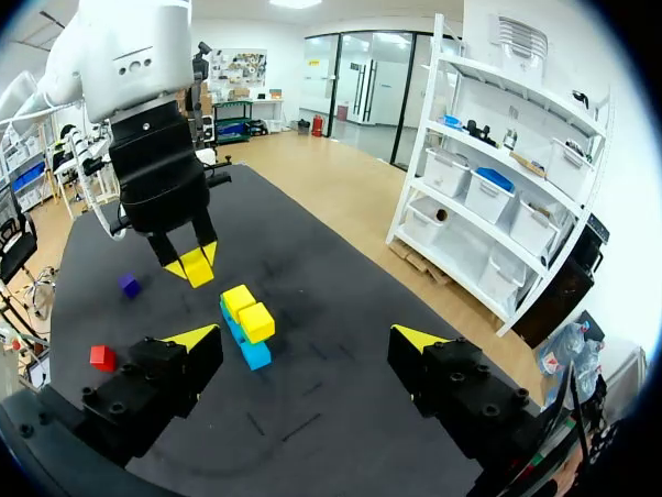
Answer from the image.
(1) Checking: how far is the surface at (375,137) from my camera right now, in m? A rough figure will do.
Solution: 3.37 m
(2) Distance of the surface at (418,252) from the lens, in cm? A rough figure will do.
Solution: 162 cm
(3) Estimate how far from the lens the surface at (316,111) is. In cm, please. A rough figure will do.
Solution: 389 cm
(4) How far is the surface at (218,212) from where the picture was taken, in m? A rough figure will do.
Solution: 0.53 m
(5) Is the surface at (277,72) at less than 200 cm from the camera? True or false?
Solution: false
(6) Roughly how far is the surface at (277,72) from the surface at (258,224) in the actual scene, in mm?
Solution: 4279 mm
